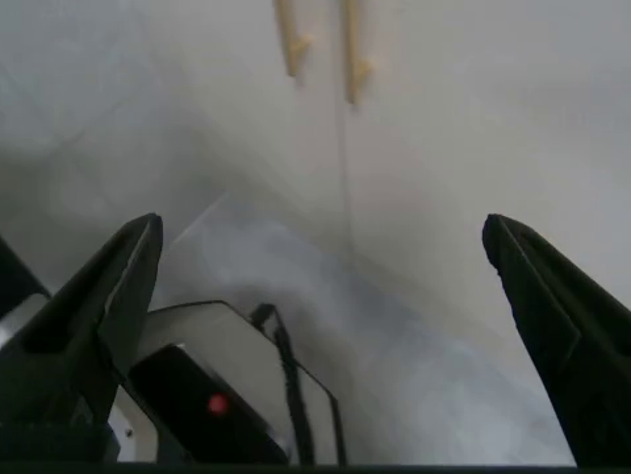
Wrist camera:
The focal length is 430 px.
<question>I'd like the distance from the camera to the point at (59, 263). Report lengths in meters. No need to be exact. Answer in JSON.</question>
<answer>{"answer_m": 0.89}</answer>
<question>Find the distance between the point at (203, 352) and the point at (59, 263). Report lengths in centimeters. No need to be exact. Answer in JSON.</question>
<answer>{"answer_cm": 43}</answer>
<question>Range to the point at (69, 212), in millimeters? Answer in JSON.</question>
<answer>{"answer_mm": 839}</answer>
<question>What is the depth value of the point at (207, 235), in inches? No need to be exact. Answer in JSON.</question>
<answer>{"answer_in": 41}</answer>
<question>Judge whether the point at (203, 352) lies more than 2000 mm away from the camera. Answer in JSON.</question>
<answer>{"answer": false}</answer>
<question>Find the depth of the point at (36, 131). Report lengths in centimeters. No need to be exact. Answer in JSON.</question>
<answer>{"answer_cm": 71}</answer>
